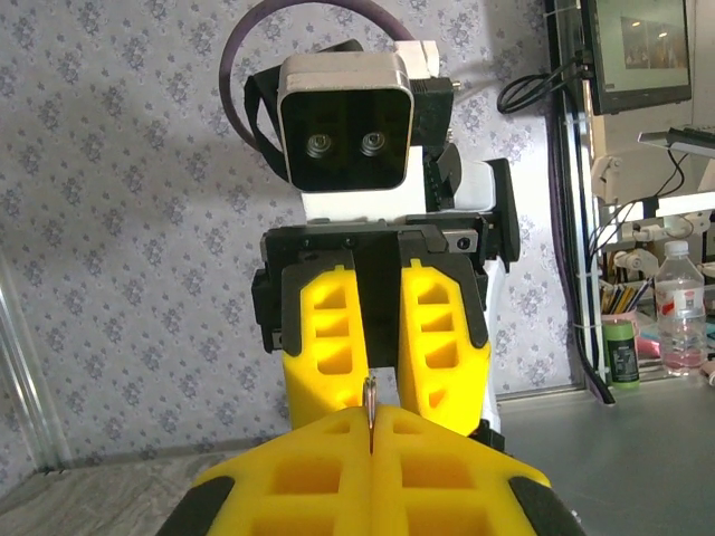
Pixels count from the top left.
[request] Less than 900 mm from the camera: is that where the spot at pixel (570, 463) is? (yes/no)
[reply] yes
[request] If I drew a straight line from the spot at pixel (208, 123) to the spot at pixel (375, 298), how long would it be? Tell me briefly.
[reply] I'd say 655 mm.
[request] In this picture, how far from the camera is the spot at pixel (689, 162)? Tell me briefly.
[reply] Roughly 662 mm.
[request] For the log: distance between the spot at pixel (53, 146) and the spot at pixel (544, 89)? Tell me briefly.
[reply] roughly 795 mm
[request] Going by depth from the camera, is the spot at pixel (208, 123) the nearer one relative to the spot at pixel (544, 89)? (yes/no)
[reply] no
